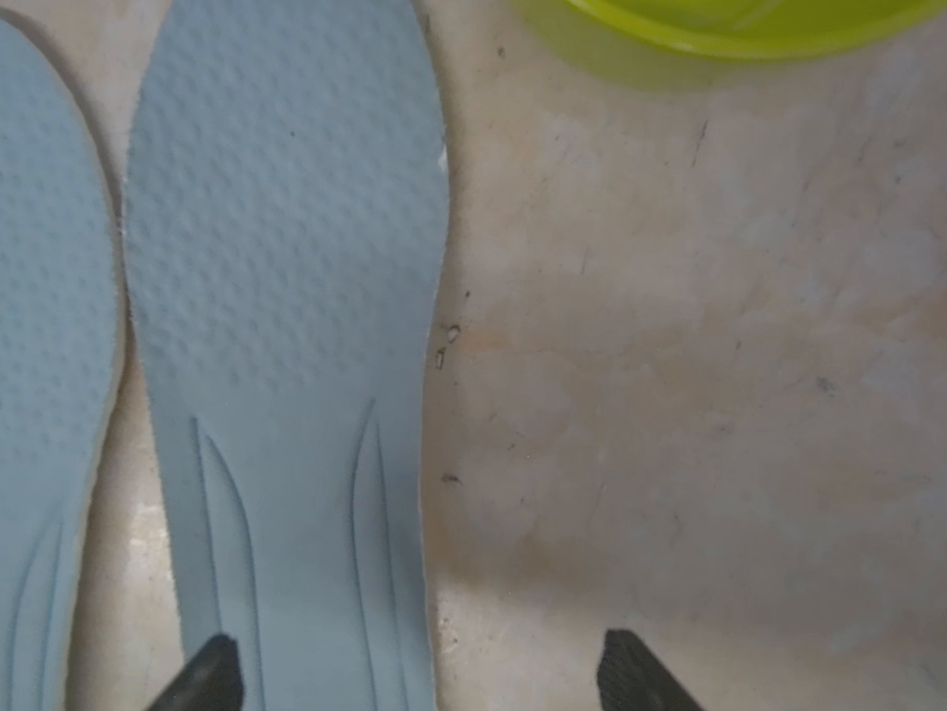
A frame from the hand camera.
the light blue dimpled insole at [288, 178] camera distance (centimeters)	13.4
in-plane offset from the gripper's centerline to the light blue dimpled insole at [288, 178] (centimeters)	left 3.6 and up 6.2
